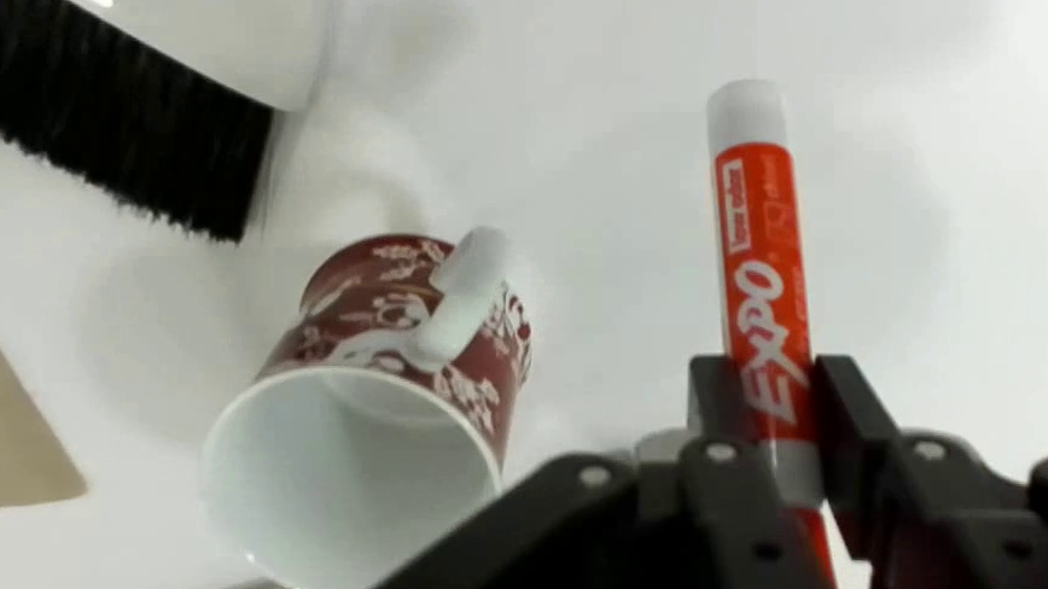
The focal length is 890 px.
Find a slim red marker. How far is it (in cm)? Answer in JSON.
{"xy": [761, 270], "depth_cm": 17.5}
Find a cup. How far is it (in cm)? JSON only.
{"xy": [353, 455], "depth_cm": 33.2}
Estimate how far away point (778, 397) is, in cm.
16.1
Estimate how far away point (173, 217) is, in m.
0.309
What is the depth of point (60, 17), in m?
0.272
